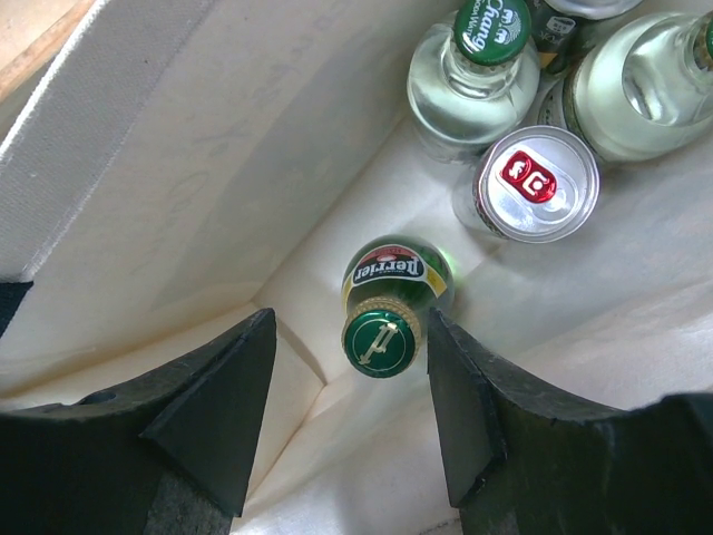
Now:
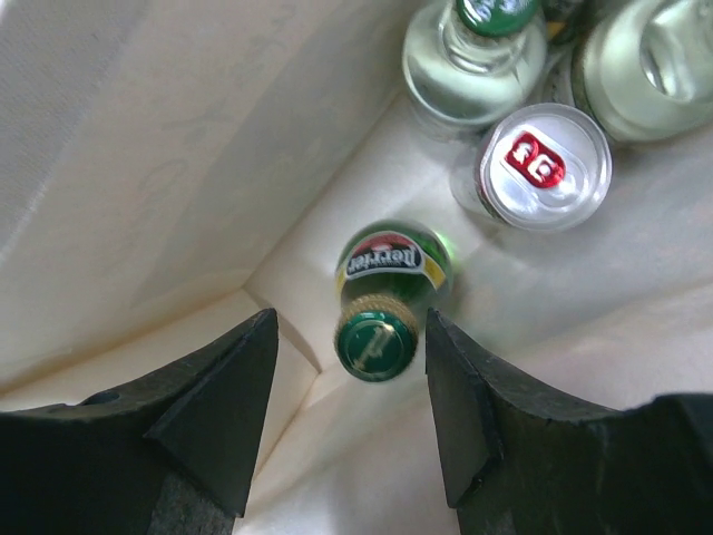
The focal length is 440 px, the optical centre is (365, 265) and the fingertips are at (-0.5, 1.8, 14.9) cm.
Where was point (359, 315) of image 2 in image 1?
[365, 315]
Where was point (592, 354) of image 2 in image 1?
[584, 357]
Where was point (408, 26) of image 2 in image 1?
[412, 55]
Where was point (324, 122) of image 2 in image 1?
[334, 142]
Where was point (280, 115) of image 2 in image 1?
[294, 134]
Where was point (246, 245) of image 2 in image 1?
[257, 258]
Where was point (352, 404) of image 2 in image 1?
[357, 410]
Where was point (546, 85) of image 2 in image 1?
[541, 110]
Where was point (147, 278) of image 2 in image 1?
[168, 282]
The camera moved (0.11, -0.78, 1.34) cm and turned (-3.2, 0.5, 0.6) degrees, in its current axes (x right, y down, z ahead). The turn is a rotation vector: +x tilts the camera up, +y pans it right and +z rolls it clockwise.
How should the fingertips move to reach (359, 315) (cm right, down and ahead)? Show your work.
In image 1: (365, 315)
Lens distortion: small
With the camera's turn undone = (365, 315) rotated by (3.2, -0.5, -0.6) degrees = (362, 290)
Parallax in y = 290 − 315 = -25 px
Pixels from centre = 290 − 265 = 25 px
Depth = (focal length × move down − pixels from centre × move ahead) / parallax = (440 × (-0.78) − 25 × 1.34) / (-25) = (-343.2 − 33.5) / (-25) = -376.7 / (-25) = 15.1 cm
Right of the camera = (x − centre x) × depth / focal length = (359 − 365) × 15.1 / 440 = -0.2 cm
Down from the camera = (y − centre y) × depth / focal length = (315 − 265) × 15.1 / 440 = 1.7 cm
Offset = (right, down, depth) − fingertips = (-0.2, 1.7, 15.1) − (-0.5, 1.8, 14.9) = (0.3, -0.1, 0.2) cm
Between the fingers? yes
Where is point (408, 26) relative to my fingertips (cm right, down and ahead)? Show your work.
In image 1: (412, 55)
Lens distortion: small
With the camera's turn undone = (412, 55) rotated by (3.2, -0.5, -0.6) degrees = (407, 24)
Parallax in y = 24 − 26 = -2 px, too small to triangulate
Depth ≈ 21.9 cm
Right of the camera = (x − centre x) × depth / focal length = (408 − 365) × 21.9 / 440 = 2.1 cm
Down from the camera = (y − centre y) × depth / focal length = (26 − 265) × 21.9 / 440 = -11.9 cm
Offset = (right, down, depth) − fingertips = (2.1, -11.9, 21.9) − (-0.5, 1.8, 14.9) = (2.6, -13.7, 7.0) cm
Between the fingers? no
